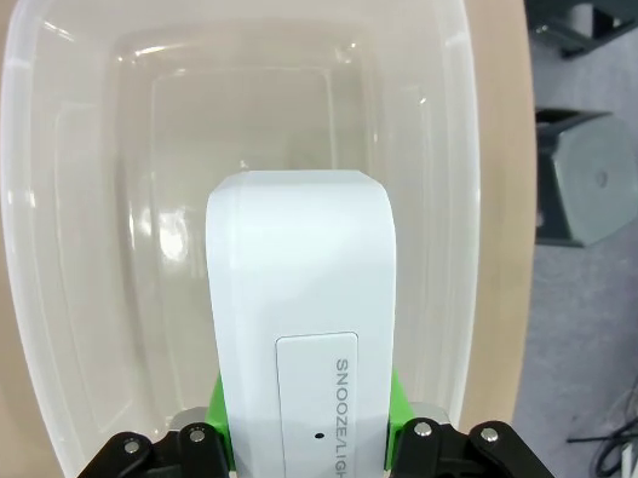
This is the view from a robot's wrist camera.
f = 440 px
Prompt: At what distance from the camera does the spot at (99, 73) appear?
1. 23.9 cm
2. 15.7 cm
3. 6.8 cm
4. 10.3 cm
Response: 1. 23.9 cm

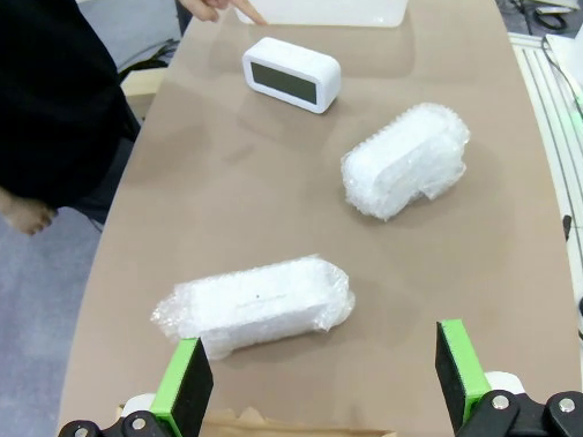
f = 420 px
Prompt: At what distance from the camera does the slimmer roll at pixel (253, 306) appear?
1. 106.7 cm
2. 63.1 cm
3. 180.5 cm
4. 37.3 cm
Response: 4. 37.3 cm

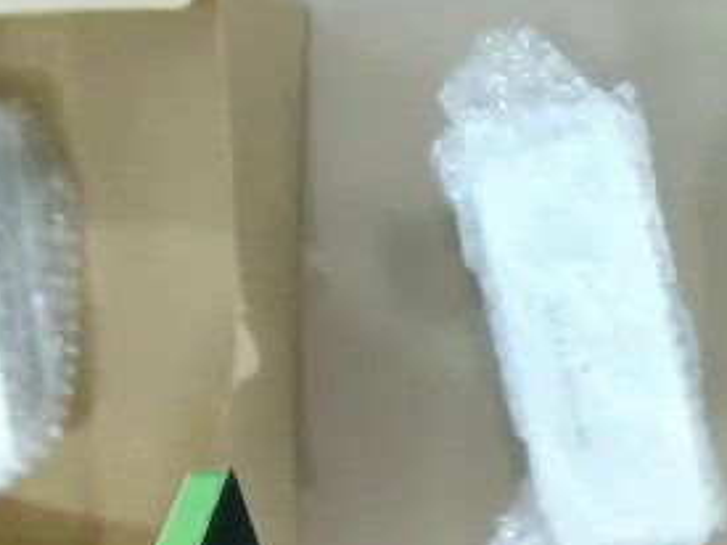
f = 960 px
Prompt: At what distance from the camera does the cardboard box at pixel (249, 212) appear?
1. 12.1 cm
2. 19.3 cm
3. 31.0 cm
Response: 3. 31.0 cm

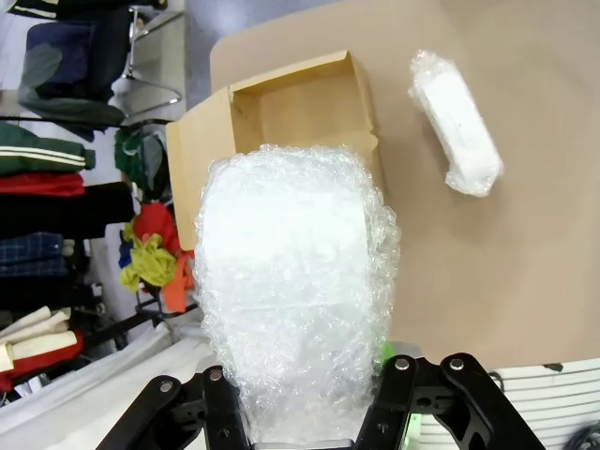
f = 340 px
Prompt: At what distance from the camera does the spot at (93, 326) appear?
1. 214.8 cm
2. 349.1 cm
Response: 1. 214.8 cm

